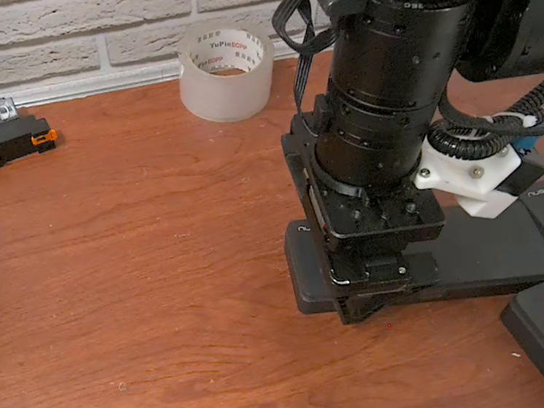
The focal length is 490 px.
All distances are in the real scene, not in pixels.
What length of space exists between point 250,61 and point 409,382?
34.2cm

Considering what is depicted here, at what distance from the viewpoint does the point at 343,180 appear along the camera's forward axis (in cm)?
28.0

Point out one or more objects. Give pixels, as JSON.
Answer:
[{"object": "clear tape roll", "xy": [224, 74]}]

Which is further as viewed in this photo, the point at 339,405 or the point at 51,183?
the point at 51,183

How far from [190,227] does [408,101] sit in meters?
0.232

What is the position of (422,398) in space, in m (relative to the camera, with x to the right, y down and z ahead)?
(0.102, 0.127, 0.349)

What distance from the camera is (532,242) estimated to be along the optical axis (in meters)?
0.415

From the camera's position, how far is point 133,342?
0.350m

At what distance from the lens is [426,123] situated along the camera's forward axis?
10.40 inches

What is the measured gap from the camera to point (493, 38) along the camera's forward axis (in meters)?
0.244

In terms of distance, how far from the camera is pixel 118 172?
17.92 inches

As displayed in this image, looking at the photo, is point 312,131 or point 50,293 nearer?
point 312,131

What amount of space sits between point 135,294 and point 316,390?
153 millimetres

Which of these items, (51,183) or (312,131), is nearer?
(312,131)

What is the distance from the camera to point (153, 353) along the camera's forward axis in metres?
0.346

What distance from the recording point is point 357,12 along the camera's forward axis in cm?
22.3

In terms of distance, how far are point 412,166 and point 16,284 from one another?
0.304 meters

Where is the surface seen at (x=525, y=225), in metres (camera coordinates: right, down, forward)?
(0.197, 0.019, 0.424)
